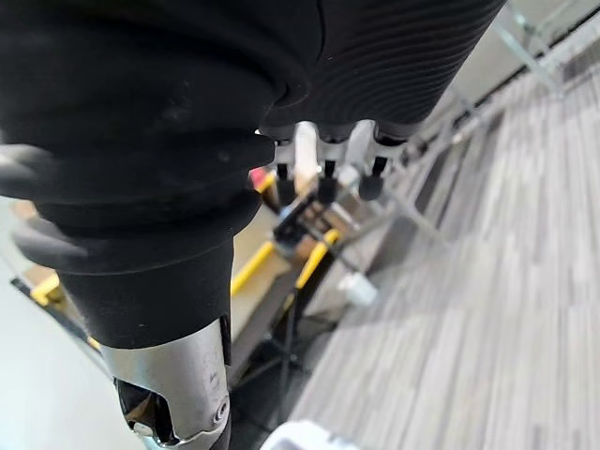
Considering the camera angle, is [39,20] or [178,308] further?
[178,308]

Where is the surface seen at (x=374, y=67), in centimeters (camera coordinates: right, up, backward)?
(1.9, 3.8, -6.4)

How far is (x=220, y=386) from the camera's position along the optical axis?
0.07 meters

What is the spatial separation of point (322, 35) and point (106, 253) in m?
0.05

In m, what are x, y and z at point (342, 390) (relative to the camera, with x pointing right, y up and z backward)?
(0.209, -0.638, -1.177)

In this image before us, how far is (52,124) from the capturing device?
0.04 m

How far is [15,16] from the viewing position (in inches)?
1.54

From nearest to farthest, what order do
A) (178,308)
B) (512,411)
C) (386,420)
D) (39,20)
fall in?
(39,20)
(178,308)
(512,411)
(386,420)

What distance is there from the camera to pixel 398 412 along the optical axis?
0.87m

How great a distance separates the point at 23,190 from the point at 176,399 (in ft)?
0.18

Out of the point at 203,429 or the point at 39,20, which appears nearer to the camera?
the point at 39,20

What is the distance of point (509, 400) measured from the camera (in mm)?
642

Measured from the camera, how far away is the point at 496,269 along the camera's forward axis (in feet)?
3.14

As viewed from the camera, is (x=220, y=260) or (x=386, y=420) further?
(x=386, y=420)

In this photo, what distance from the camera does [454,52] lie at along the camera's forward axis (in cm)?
6.6

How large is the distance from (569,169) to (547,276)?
49.0cm

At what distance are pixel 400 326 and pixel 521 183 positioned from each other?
779 millimetres

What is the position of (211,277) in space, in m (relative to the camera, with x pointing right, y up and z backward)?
(-0.018, -0.009, -0.064)

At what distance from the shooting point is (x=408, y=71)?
0.07 meters

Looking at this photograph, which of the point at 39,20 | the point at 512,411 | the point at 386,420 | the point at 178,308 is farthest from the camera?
the point at 386,420

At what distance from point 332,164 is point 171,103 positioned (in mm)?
99

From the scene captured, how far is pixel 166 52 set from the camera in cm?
3.9
